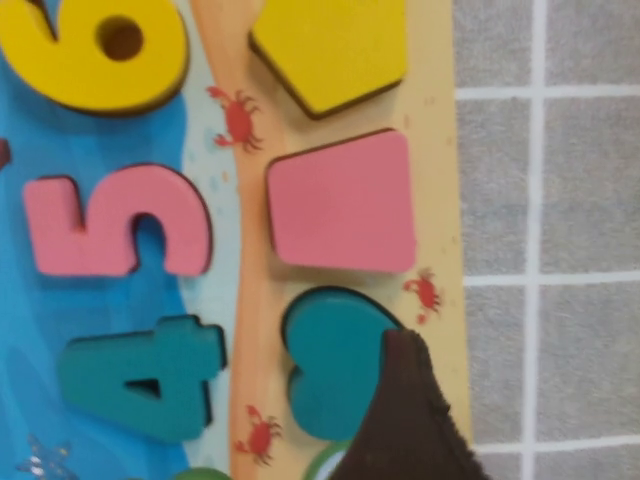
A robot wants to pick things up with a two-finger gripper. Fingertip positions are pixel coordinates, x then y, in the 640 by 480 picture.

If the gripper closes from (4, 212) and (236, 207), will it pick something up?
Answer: Yes

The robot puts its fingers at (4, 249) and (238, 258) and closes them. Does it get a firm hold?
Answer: Yes

